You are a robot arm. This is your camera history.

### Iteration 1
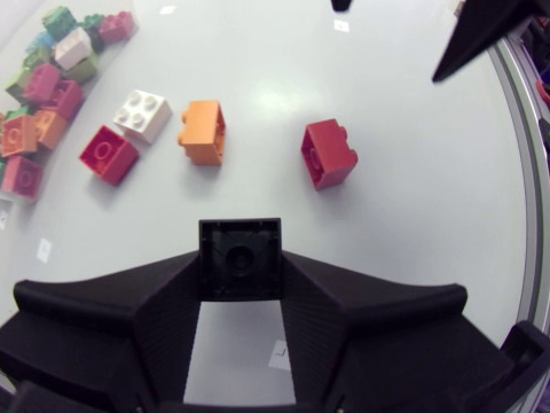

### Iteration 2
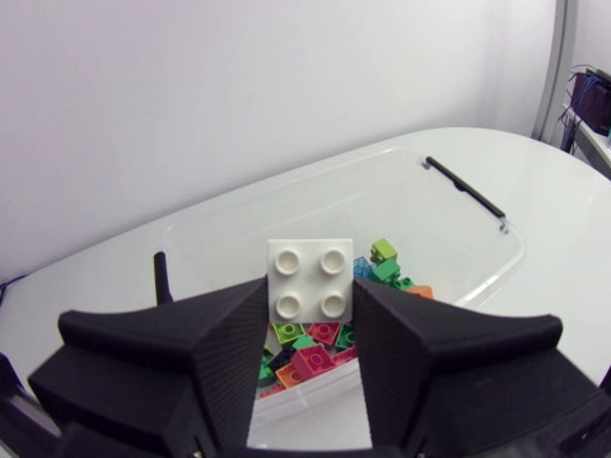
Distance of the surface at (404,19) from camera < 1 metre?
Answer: yes
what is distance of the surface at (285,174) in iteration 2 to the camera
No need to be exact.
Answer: 0.60 metres
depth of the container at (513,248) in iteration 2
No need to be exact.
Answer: 0.19 metres
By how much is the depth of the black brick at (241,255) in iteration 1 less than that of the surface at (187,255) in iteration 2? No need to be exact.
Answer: 0.16 metres
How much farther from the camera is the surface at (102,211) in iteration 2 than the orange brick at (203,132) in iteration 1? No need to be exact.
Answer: 0.34 metres
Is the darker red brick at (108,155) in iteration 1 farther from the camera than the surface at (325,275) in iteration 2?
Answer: yes
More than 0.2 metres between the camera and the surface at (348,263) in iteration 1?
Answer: no
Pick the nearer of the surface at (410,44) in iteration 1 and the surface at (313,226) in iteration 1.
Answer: the surface at (313,226) in iteration 1
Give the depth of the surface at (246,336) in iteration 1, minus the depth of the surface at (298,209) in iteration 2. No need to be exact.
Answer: -0.15 metres
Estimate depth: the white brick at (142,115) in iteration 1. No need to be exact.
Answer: 0.15 metres
